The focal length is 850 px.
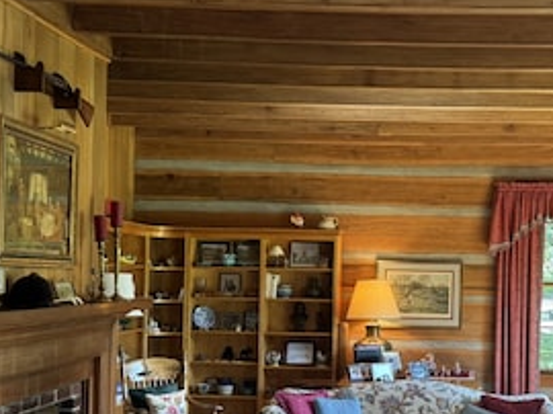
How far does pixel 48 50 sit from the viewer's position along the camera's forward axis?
4.86 m

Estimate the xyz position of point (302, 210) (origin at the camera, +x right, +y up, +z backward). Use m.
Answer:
(0.25, -0.03, -8.06)

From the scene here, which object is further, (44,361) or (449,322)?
(449,322)

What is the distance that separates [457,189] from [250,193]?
195 centimetres

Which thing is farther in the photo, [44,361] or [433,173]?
[433,173]

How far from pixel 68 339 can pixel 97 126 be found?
59.9 inches

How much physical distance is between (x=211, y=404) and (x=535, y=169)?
3717mm

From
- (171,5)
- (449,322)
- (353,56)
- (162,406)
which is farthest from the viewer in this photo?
(449,322)

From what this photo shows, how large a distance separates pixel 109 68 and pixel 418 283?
3.42 meters

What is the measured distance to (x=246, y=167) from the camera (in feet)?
26.8

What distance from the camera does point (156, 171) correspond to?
8317mm

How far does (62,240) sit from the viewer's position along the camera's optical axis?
489 centimetres

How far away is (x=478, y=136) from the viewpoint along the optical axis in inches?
280

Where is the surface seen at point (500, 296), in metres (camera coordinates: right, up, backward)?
(2.05, -0.81, -7.57)

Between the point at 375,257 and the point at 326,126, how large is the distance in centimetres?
142

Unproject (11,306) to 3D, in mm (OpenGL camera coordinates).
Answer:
(-1208, -468, -4130)

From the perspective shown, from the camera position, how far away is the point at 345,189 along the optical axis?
26.2ft

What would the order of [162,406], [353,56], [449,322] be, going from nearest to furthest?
[353,56], [162,406], [449,322]

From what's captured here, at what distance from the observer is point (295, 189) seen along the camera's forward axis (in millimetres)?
8076

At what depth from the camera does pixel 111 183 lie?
7.44m

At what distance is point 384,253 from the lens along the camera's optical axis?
7925 mm

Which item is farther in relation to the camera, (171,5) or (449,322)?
(449,322)

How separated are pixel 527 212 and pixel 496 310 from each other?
95cm
